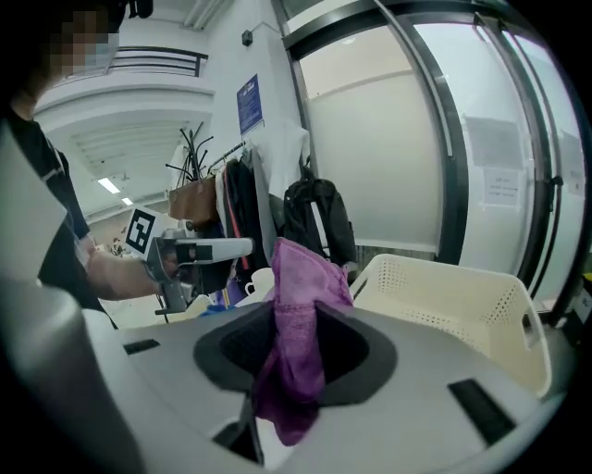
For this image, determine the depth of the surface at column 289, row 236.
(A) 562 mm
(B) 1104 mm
(A)
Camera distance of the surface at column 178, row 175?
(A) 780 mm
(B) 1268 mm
(A)
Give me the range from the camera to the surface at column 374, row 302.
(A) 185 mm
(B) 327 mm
(B)
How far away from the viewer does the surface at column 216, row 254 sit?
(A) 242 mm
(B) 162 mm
(B)
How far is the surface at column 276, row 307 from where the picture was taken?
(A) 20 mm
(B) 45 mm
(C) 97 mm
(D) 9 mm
(C)
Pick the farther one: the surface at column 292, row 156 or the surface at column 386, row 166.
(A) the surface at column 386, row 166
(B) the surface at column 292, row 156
(A)
